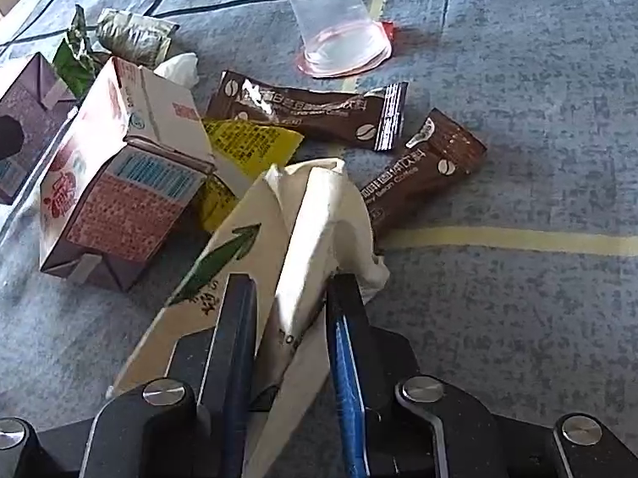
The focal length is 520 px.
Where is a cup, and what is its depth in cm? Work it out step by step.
Location: (338, 30)
Edges: (301, 35), (363, 4)
Size in the image = √((363 - 301)² + (35 - 4)²) = 69 px
True size ≈ 3.2 cm
Distance from the camera = focal length × true size / size in the image = 520 × 3.2 / 69 = 24.1 cm
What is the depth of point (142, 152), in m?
0.156
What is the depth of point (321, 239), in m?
0.119
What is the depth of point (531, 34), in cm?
20.2
